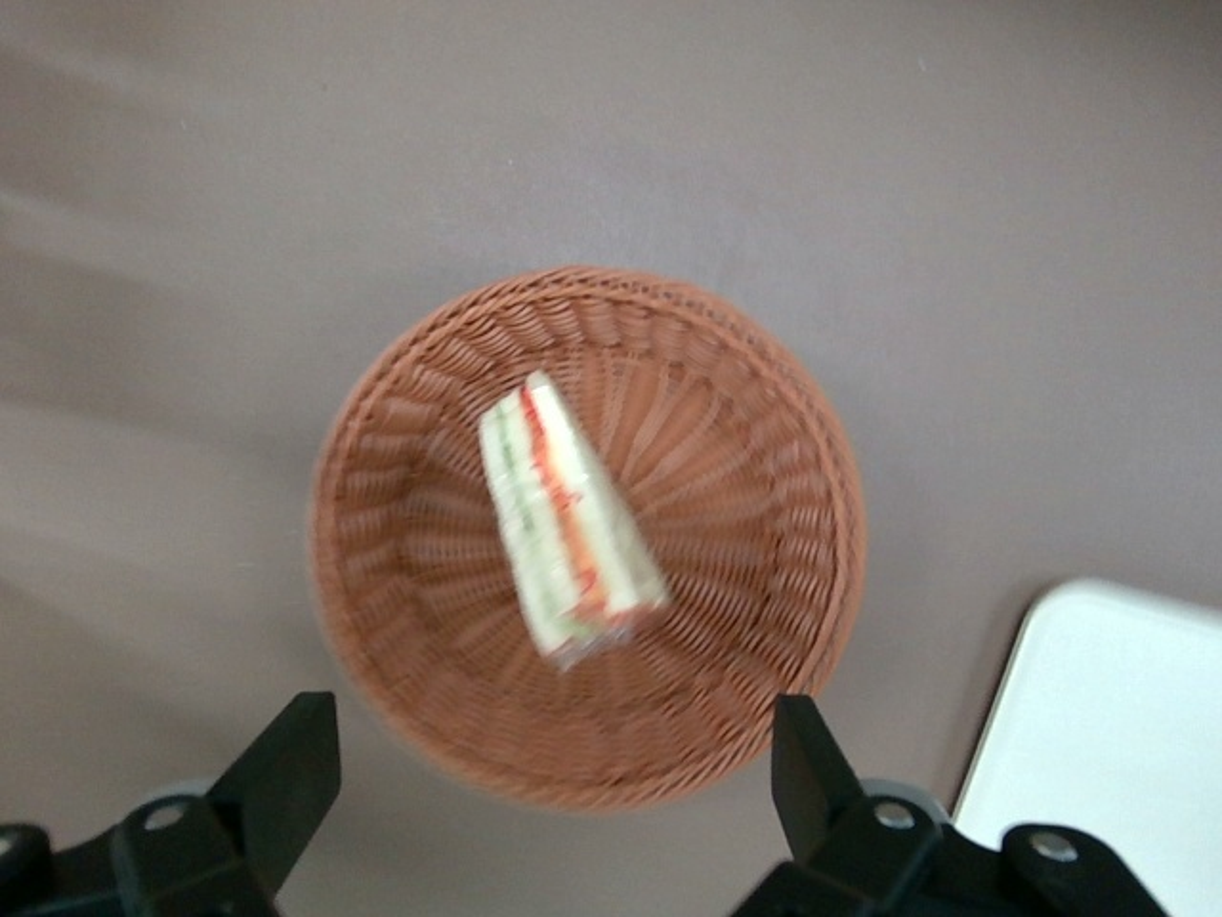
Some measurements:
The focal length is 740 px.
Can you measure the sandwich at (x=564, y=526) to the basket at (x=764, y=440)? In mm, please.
Around 137 millimetres, point to point.
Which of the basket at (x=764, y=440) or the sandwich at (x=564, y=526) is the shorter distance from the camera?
Going with the sandwich.
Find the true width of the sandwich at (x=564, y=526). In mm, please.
Somewhere near 59 millimetres.
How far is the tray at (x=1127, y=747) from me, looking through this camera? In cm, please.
Looks like 46.0 centimetres.
